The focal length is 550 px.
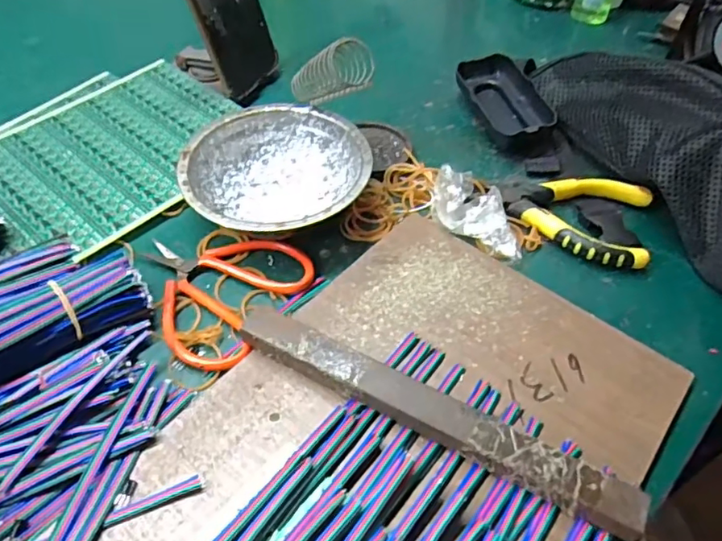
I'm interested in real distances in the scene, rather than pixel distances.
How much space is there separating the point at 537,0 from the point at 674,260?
1.205ft

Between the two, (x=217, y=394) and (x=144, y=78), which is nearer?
(x=217, y=394)

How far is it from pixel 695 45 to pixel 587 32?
137 mm

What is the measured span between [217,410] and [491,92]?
37.1 cm

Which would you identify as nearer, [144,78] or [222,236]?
[222,236]

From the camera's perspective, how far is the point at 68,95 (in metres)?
0.473

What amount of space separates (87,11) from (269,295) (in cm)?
45.9

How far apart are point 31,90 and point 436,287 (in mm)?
430

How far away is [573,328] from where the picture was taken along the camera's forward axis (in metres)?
0.329

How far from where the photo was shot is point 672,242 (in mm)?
386

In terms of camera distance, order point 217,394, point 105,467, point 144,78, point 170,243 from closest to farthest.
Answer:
point 105,467 < point 217,394 < point 170,243 < point 144,78

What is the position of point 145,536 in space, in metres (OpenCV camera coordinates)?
(-0.099, 0.122, 0.251)

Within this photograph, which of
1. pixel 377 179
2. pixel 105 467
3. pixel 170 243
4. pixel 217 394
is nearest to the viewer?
pixel 105 467

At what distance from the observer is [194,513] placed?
25.7 cm

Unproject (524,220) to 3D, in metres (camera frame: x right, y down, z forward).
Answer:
(0.116, -0.036, 0.390)

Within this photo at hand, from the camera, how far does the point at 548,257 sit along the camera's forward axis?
14.95 inches

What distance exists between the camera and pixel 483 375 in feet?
1.013

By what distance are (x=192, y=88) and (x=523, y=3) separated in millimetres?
386

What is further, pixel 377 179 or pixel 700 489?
pixel 700 489

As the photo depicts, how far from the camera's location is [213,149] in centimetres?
39.7

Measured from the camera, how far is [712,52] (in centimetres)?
48.3

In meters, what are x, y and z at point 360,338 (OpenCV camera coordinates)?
(0.000, 0.040, 0.322)

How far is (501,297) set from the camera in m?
0.344
